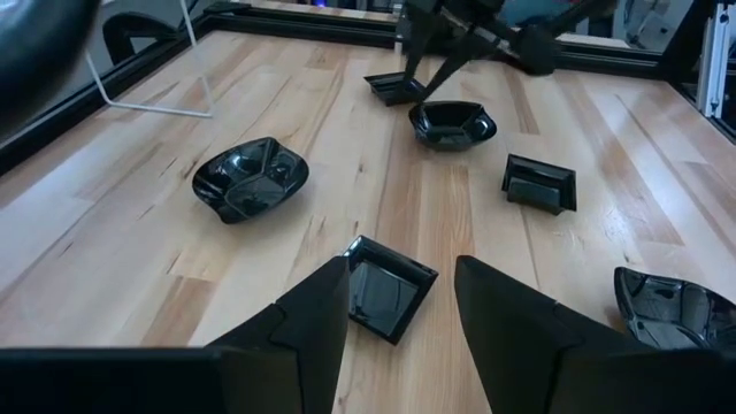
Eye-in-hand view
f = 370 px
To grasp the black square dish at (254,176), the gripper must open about 0.082 m.
